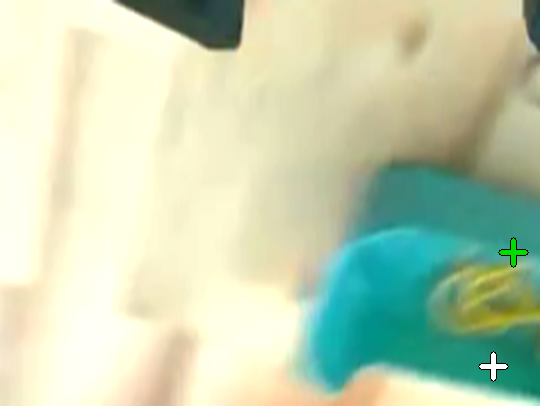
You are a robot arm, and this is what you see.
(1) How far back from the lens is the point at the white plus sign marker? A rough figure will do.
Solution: roughly 35 centimeters
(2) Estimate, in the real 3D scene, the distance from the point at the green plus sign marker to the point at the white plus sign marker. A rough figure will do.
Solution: roughly 11 centimeters
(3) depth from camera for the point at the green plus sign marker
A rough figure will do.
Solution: roughly 27 centimeters
